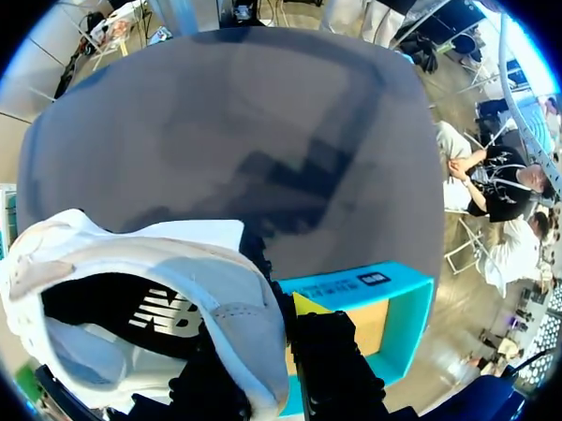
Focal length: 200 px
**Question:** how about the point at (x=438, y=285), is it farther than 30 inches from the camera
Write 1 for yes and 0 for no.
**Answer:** 0

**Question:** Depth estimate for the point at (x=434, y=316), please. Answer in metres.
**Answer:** 1.225 metres

